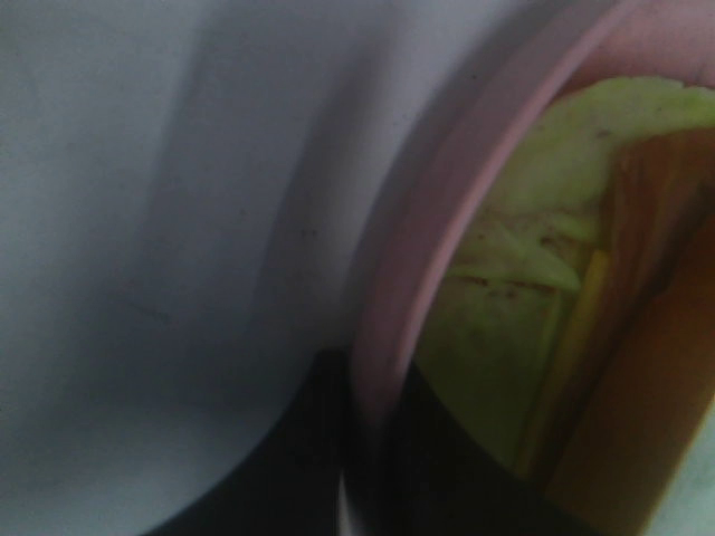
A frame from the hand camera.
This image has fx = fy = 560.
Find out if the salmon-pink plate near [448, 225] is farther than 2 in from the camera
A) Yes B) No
A
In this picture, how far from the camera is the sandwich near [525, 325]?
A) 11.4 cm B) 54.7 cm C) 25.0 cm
A
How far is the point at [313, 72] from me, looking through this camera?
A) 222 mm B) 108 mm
B
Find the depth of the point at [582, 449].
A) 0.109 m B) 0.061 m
A
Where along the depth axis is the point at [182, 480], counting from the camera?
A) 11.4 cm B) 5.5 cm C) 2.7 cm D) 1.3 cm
A
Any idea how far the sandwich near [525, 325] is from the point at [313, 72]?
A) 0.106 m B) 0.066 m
B
